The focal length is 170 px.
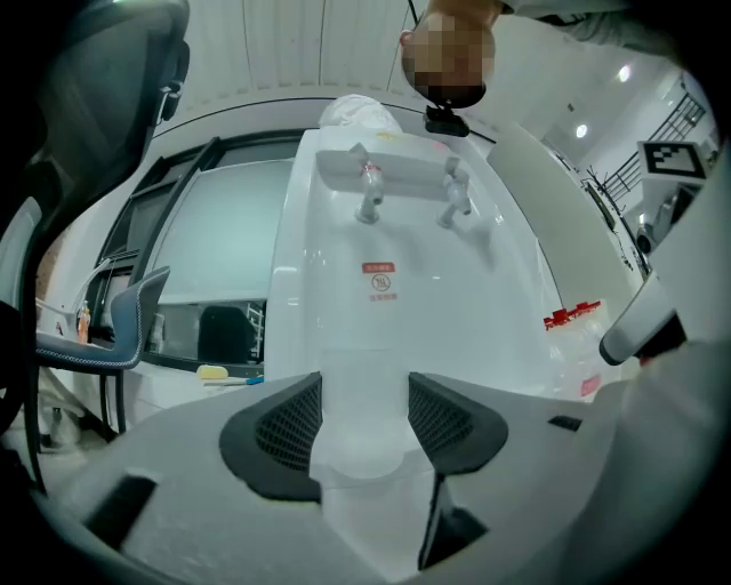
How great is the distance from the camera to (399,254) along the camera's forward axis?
186mm

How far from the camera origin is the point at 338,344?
0.460ft

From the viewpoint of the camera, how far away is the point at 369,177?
0.513 ft

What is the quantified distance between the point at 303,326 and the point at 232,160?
7.023ft

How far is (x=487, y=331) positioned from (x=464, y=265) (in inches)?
3.27

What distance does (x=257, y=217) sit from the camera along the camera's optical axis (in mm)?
940

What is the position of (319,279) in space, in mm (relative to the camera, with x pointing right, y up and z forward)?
(-43, 10, 156)

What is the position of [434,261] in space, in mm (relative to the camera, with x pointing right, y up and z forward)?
(80, 34, 190)

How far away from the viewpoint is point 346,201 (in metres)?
0.20

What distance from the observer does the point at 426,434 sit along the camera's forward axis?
71 mm

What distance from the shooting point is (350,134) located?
0.21 m

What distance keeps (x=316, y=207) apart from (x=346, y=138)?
5.49 inches

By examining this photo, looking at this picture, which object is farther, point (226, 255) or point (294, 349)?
point (226, 255)

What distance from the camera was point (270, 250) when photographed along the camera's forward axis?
0.88 metres

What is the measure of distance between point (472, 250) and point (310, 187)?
214 mm

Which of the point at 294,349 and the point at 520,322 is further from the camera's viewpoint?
the point at 520,322

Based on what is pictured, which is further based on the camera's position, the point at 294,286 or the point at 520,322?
the point at 520,322

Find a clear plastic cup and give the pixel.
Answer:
[362, 440]

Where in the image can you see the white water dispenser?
(388, 333)
